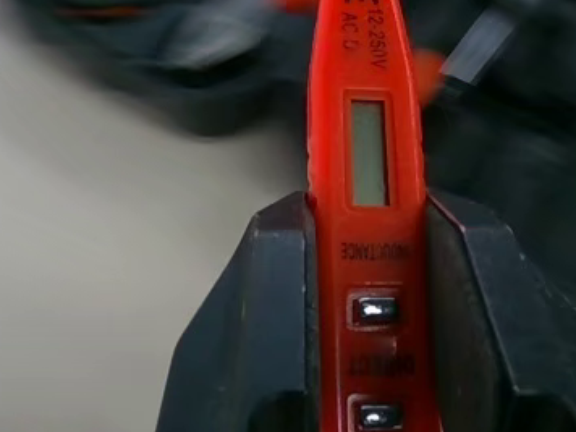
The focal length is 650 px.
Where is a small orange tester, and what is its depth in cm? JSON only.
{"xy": [369, 160], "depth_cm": 9.1}
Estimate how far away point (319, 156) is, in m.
0.092
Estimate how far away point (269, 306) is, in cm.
6.6
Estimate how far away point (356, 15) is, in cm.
9.9
